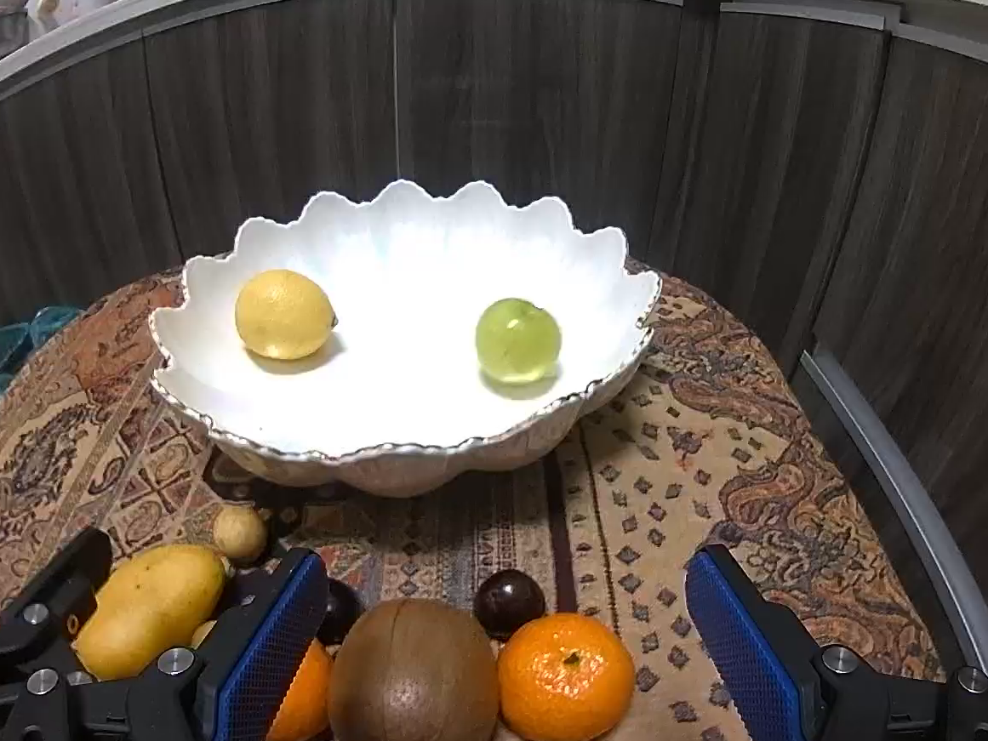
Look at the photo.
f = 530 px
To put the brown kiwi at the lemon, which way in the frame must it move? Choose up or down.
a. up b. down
a
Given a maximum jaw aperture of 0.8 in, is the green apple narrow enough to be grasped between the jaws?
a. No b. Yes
a
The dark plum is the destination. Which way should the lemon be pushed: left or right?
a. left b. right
b
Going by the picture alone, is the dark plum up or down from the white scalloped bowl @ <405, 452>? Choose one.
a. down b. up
a
